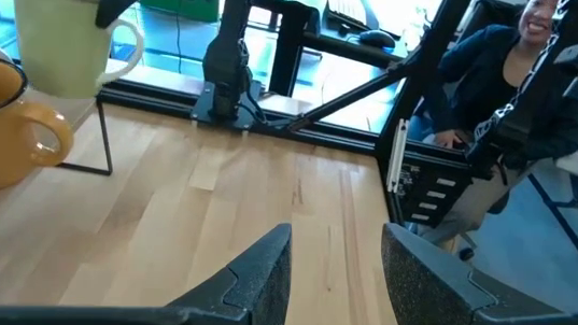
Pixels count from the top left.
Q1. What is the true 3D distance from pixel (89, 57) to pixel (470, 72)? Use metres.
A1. 1.382 metres.

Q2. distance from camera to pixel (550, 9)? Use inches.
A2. 42.4 inches.

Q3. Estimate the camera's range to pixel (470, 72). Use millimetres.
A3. 1373 millimetres.

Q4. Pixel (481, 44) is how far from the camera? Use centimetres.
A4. 131.6 centimetres.

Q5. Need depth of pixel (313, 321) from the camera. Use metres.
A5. 0.477 metres.

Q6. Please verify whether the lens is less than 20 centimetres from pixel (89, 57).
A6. No.

